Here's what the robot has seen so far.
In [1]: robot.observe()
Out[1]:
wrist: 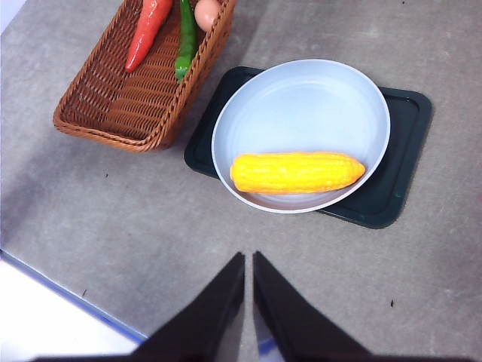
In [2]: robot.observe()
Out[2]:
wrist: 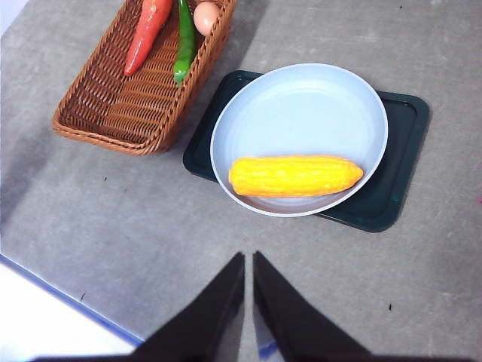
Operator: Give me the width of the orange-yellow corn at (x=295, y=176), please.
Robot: 4.3 cm
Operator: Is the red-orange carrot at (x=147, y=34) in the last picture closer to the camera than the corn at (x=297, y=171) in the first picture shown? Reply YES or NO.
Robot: NO
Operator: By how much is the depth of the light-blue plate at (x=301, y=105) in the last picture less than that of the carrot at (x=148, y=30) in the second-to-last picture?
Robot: 9.2 cm
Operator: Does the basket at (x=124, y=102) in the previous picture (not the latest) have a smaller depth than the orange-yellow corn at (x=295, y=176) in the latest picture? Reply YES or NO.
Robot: NO
